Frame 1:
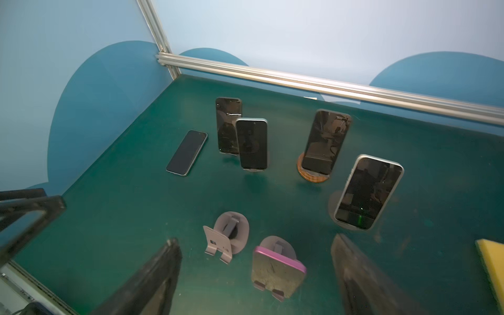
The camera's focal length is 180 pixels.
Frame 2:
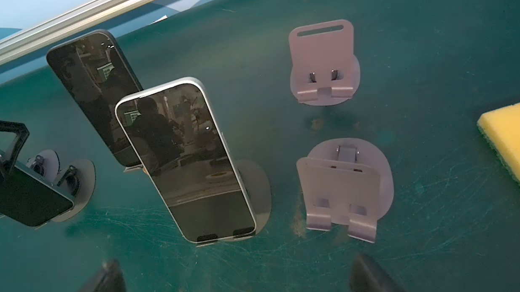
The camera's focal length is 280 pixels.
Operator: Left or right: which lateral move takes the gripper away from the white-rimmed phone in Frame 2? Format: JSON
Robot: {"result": "right"}
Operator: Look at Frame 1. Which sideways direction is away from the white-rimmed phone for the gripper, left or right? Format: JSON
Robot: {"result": "left"}
